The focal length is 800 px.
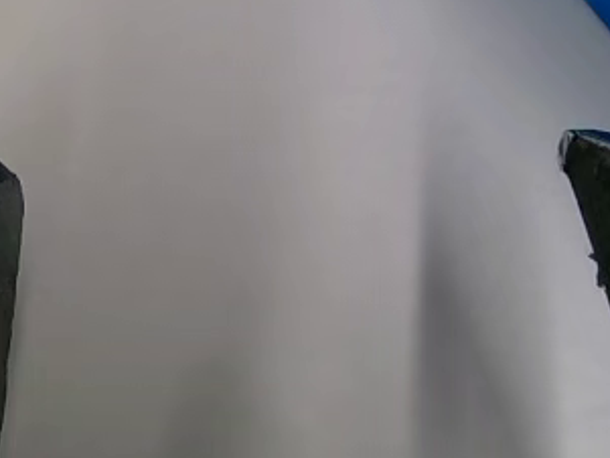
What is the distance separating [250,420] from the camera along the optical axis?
0.406 feet

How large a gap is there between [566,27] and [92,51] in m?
0.103

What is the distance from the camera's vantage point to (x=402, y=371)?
0.429 ft

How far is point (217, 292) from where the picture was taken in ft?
0.435

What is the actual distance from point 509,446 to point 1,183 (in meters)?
0.085

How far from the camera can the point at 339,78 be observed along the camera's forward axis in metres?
0.160

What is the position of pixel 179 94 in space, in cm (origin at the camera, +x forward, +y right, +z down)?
(15.1, -2.4, -2.6)

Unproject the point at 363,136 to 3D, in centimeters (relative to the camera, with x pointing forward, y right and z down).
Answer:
(15.3, 1.1, -1.8)

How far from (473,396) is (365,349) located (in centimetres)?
1.8

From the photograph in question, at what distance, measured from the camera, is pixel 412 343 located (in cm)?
13.3

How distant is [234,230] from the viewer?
0.455ft

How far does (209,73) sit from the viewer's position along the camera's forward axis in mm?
155

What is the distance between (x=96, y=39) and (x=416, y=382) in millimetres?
89

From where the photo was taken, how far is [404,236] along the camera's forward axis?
0.467 feet

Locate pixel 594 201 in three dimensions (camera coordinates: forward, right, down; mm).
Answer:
(97, 33, -3)

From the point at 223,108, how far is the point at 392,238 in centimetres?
4.0

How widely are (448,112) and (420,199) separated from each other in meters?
0.023

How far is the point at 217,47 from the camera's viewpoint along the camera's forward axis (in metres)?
0.159
